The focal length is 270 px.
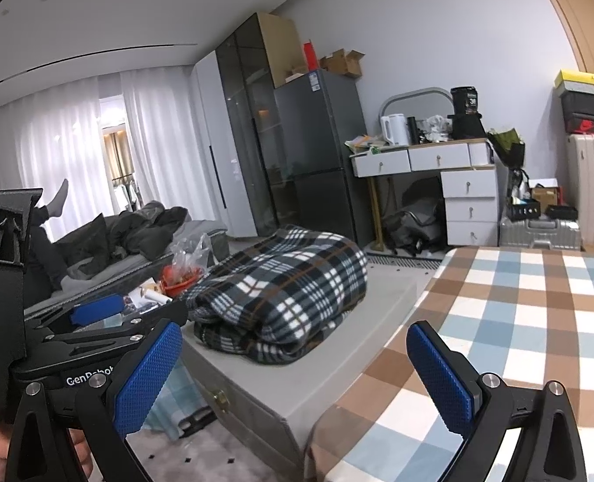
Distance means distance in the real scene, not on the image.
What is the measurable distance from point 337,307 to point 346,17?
233.5 cm

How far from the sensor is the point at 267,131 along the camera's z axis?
6.920ft

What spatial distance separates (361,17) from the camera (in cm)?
155.2

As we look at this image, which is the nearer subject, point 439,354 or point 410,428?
point 439,354

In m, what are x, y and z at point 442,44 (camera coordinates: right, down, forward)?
(1.006, -1.350, 1.286)

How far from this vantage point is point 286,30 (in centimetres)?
190.3

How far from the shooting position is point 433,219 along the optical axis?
1568 mm

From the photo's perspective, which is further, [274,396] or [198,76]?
[198,76]

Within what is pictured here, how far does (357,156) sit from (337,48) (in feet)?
3.555

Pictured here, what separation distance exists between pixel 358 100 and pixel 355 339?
202.2 cm

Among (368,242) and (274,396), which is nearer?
(274,396)

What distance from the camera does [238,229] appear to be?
2.782m

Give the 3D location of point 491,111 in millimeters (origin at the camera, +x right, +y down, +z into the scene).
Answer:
(1276, -851, 1278)

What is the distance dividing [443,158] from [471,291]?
3.755 feet

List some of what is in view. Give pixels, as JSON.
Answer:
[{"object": "checked tablecloth", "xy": [528, 333]}]

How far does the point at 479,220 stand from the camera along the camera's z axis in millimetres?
1269

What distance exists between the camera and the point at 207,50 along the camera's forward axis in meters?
2.264

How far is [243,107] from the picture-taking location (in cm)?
217.8
